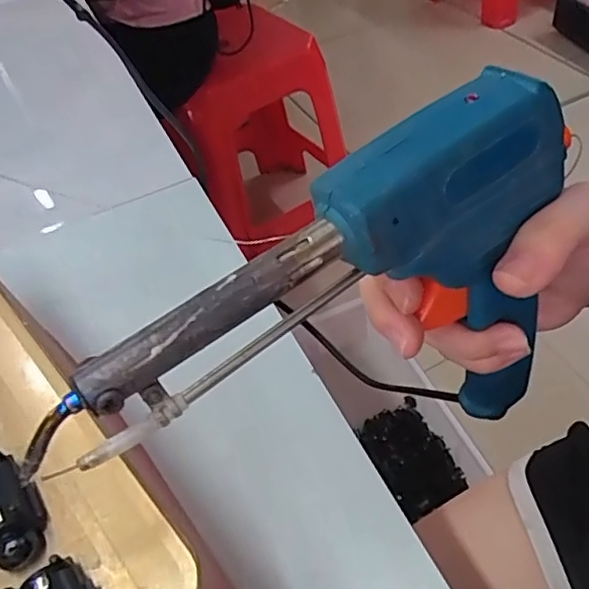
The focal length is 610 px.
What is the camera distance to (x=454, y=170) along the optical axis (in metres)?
0.172

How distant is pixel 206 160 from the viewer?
111.4 cm

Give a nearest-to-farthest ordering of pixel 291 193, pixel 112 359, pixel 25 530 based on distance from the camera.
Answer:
pixel 112 359 → pixel 25 530 → pixel 291 193

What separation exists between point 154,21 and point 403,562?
0.924m

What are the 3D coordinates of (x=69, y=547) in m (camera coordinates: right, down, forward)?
(-0.065, 0.073, 0.184)

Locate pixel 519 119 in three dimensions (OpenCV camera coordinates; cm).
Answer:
(6.8, -5.3, 17.7)

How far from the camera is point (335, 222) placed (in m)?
0.173

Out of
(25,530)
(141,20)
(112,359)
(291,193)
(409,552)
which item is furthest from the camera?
(291,193)

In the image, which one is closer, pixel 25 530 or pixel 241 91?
pixel 25 530

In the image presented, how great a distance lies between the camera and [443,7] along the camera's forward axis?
2195mm

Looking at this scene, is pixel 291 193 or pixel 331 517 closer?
pixel 331 517

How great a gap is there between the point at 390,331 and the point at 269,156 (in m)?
1.459

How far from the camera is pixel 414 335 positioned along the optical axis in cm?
20.6

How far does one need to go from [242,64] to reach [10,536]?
0.992 meters

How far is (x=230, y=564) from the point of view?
225 millimetres

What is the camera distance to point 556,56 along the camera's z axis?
1.782 meters

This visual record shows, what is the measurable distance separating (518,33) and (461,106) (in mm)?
2085

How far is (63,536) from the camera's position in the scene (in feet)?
0.612

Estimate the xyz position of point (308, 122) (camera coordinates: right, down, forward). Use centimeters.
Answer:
(3.7, -40.9, 145.7)

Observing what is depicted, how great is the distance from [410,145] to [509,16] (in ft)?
6.947

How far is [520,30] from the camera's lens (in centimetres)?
196.5

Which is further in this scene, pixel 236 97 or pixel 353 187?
pixel 236 97

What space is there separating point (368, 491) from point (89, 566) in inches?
4.16
